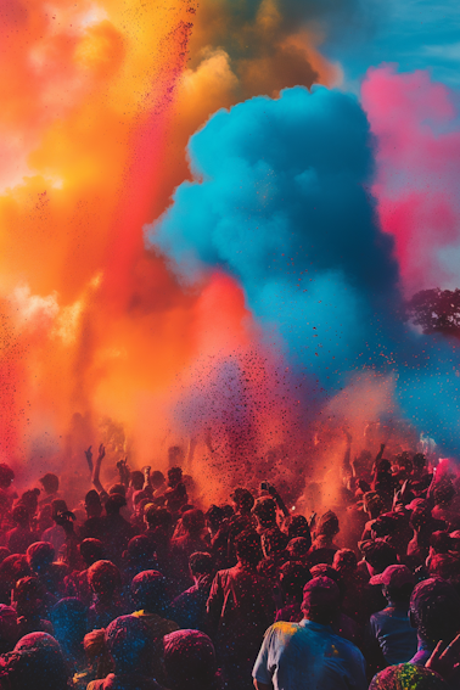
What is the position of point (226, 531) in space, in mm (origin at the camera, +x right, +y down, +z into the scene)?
(-28, 1344, 5617)

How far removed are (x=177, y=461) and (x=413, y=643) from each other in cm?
1481

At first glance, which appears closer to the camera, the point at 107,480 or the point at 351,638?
the point at 351,638

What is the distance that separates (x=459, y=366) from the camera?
2691 centimetres

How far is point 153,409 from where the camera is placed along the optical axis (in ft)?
73.9

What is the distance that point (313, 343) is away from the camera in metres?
22.3

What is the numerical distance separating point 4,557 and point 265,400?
51.5 feet

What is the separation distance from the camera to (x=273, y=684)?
3.70 metres

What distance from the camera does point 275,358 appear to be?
880 inches

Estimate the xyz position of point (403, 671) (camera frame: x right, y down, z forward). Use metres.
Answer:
(0.49, 0.93, 2.27)

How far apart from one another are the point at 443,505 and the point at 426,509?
76 centimetres

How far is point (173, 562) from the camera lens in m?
6.22

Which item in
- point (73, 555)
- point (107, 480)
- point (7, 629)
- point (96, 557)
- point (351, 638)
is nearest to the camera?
point (7, 629)

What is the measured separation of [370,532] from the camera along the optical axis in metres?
6.28

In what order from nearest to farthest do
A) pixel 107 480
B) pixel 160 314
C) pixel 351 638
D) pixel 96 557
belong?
pixel 351 638 < pixel 96 557 < pixel 107 480 < pixel 160 314

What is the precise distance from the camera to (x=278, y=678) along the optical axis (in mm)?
3639

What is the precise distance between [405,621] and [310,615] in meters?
0.86

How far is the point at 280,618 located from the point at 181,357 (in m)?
19.2

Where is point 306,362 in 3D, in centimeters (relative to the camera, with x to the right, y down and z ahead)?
(218, 49, 2222)

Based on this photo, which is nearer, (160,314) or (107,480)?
(107,480)

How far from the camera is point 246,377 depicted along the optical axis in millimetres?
22176

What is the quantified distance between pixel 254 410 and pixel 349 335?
386 centimetres

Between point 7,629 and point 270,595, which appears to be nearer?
point 7,629
